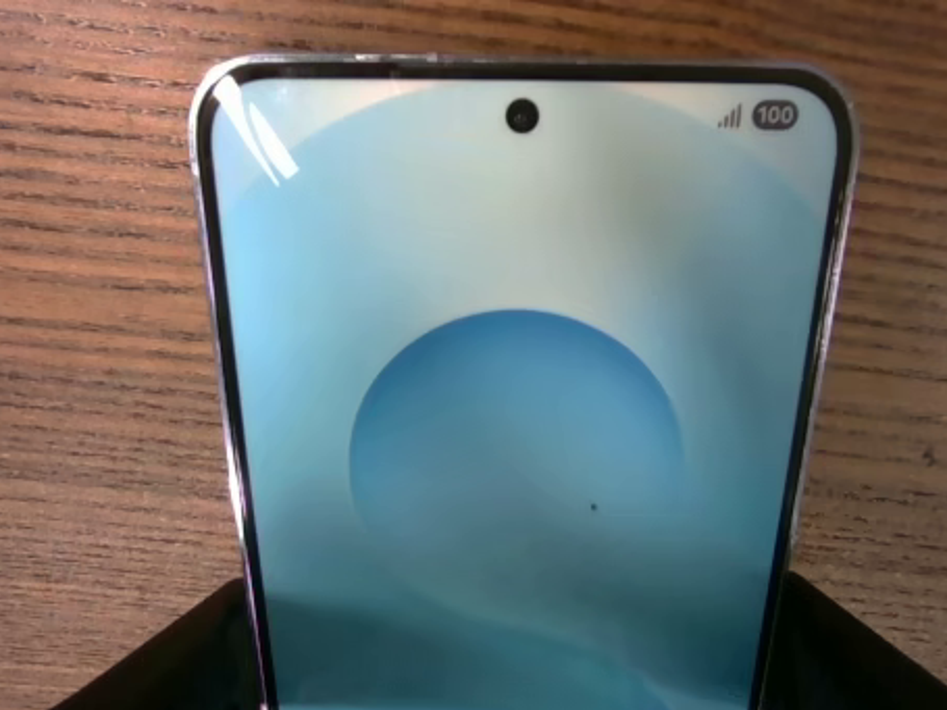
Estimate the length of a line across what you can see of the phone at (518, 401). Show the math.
True span ≈ 6.7 cm
Endpoints: (223, 401), (812, 401)
Span in the image = 812 - 223 = 589 px
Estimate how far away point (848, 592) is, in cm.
9.9
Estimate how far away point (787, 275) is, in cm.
7.2
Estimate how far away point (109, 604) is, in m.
0.099
